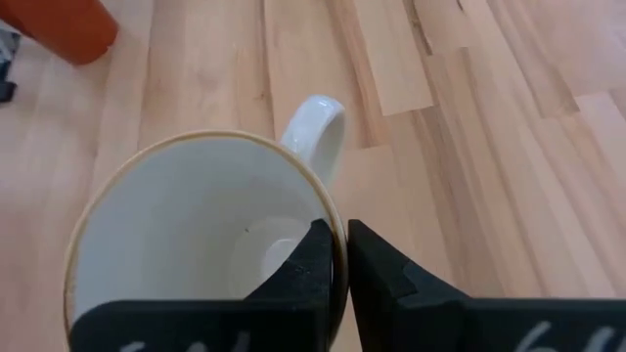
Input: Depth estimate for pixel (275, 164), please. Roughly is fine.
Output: Depth: 5 inches.
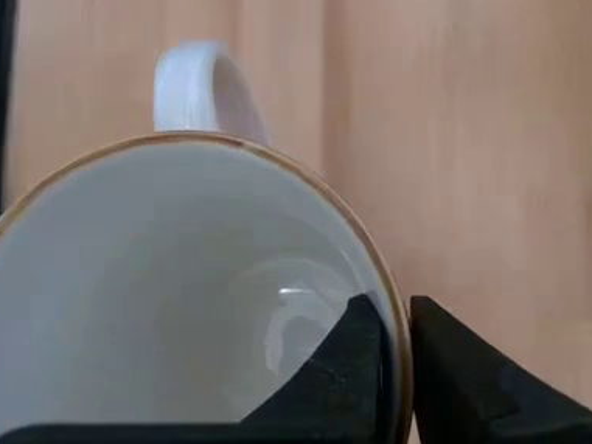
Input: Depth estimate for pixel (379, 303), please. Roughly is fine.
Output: Depth: 4 inches.
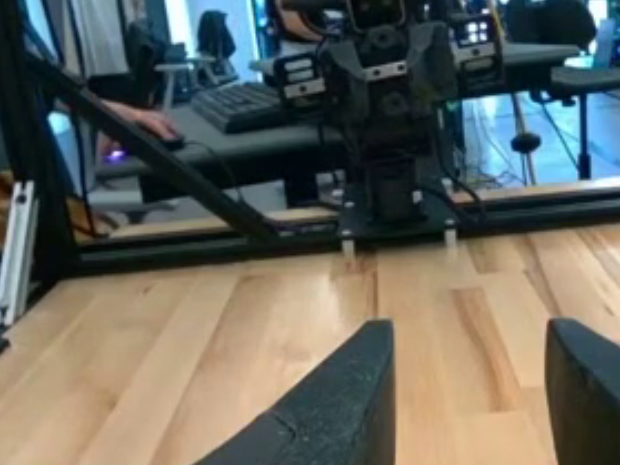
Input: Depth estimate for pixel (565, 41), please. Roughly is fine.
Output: Depth: 95 inches.
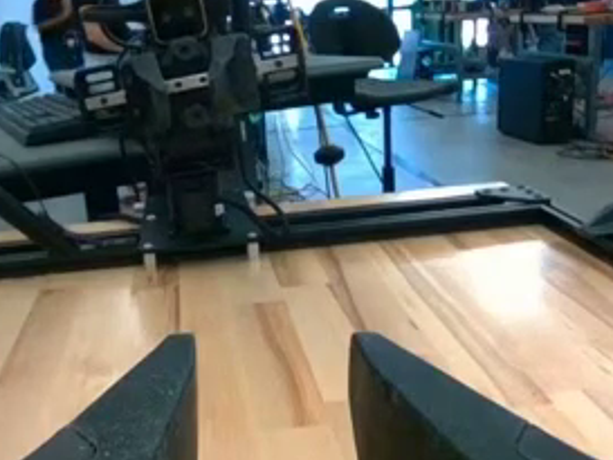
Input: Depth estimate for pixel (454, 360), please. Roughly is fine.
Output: Depth: 21 inches.
